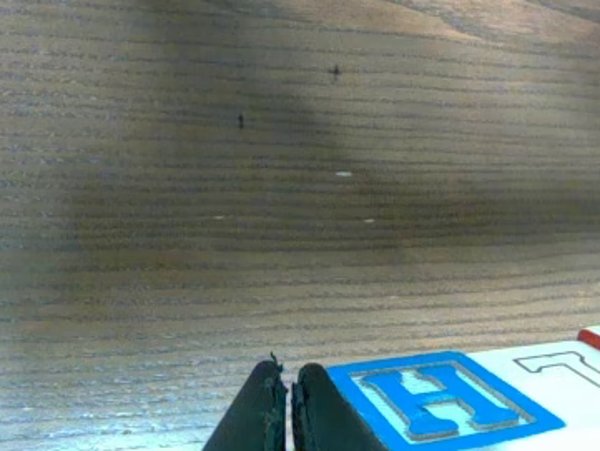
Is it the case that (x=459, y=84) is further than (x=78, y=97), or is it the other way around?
(x=459, y=84)

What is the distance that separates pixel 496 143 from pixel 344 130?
0.196ft

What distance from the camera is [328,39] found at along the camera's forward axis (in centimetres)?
18.2

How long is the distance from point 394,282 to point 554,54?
4.50 inches

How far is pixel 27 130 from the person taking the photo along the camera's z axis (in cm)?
15.1

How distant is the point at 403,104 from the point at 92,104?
10.3 cm

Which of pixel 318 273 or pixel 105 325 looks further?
pixel 318 273

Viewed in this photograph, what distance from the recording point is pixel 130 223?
157 mm

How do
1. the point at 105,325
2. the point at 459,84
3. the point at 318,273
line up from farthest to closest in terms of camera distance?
the point at 459,84
the point at 318,273
the point at 105,325

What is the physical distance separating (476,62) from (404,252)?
0.08 metres

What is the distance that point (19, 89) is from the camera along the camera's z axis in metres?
0.15

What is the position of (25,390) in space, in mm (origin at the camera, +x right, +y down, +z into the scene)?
(-74, 44, 146)

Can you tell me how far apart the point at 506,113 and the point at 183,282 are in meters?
0.13

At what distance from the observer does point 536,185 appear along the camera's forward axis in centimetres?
20.2

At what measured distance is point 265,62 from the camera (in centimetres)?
17.4

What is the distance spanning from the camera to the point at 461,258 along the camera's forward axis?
0.623 feet

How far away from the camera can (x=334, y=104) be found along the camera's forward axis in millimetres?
180

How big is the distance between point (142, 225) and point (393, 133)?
0.293ft

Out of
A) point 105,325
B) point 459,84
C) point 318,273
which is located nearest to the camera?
point 105,325

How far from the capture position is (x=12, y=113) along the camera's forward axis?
150mm

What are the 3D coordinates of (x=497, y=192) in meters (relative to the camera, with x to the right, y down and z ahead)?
(0.072, -0.012, 0.197)

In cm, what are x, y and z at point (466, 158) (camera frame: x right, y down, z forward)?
(6.0, -2.4, 19.4)

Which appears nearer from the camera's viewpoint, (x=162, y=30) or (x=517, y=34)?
(x=162, y=30)
